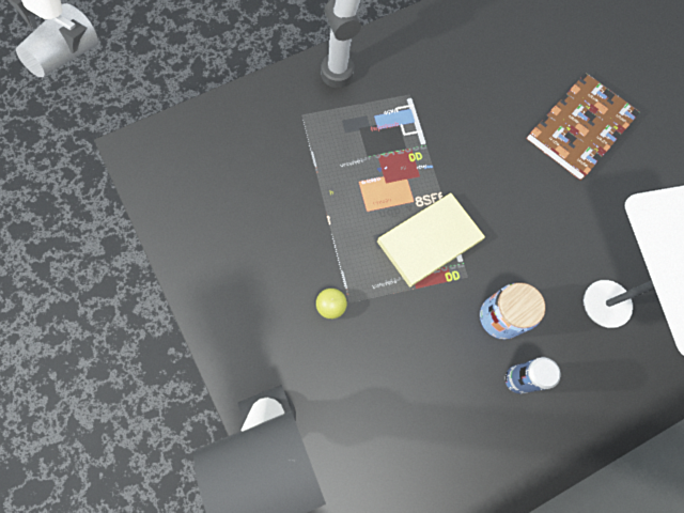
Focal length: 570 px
Checking: how far is the cup near (53, 45) from my camera right now (millimetres)?
=> Roughly 893 mm
Tell me how far into the scene point (20, 46) sits, measured from the camera. Report lengths in millimetres.
=> Roughly 876 mm
Find the distance between point (448, 248) and the camera. Report lengths in millimetres.
=> Roughly 1179 mm
Of the jar near (512, 311) and the book near (583, 126), which is a longer way from the camera?
=> The book
In this picture, how far from the camera is the box near (430, 239) (millimetres)?
=> Roughly 1182 mm
Work out how far point (342, 310) is from the jar near (512, 311). Report lengths in millimetres.
=> Roughly 312 mm
In this image, which is closer: point (220, 431) or point (473, 239)?
=> Point (473, 239)
What's the camera depth reading for point (292, 407) (millimetres)?
=> Roughly 1055 mm
